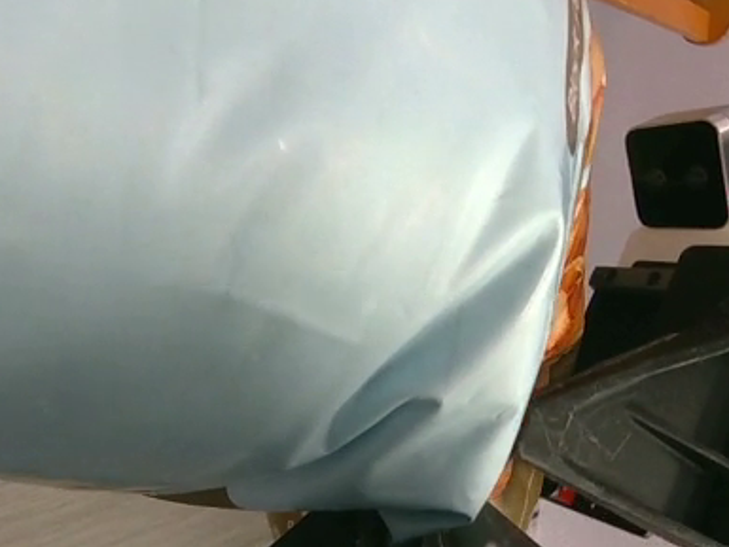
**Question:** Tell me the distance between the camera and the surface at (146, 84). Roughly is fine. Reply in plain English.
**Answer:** 0.08 m or so.

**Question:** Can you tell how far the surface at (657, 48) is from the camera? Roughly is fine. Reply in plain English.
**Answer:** Its depth is about 0.74 m.

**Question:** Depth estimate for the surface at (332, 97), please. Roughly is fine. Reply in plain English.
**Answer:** Approximately 0.09 m.

